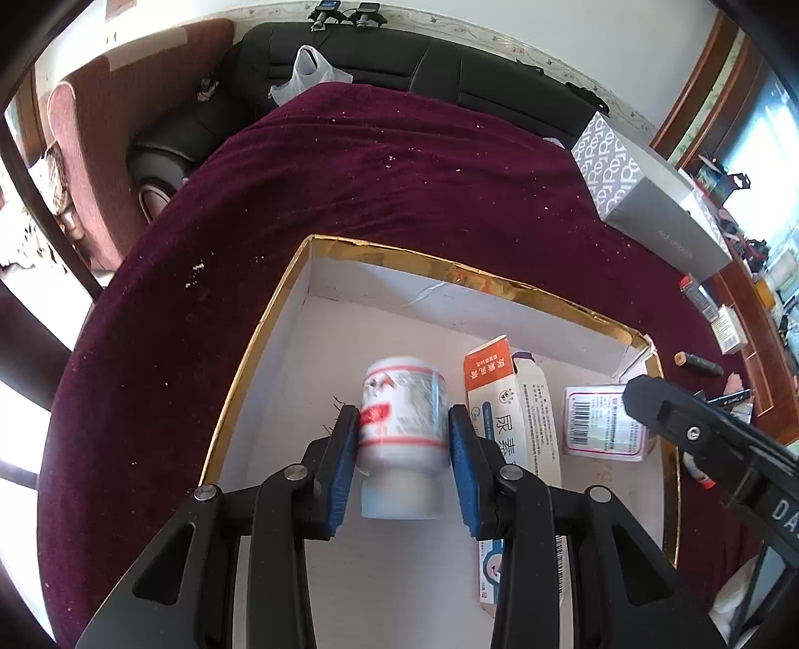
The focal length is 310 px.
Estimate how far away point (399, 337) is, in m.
0.15
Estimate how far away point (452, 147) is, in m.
0.29
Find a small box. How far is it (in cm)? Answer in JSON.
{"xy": [598, 424], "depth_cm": 12.0}
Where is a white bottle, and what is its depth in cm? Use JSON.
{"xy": [403, 440], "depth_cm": 9.4}
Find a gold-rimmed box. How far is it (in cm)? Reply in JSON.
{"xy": [350, 303], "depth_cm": 15.8}
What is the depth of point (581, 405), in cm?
13.1
